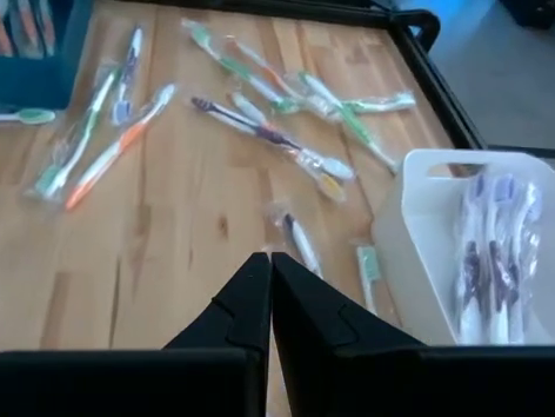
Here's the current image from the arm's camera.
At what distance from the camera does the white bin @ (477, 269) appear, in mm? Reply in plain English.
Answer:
The camera sees the white bin @ (477, 269) at a depth of 298 millimeters.
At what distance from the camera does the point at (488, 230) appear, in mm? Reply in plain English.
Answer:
The camera sees the point at (488, 230) at a depth of 316 millimeters.
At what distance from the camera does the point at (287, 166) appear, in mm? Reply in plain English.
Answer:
The camera sees the point at (287, 166) at a depth of 382 millimeters.
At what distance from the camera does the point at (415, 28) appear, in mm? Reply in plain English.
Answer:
The camera sees the point at (415, 28) at a depth of 591 millimeters.
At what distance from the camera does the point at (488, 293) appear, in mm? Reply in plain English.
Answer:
The camera sees the point at (488, 293) at a depth of 283 millimeters.
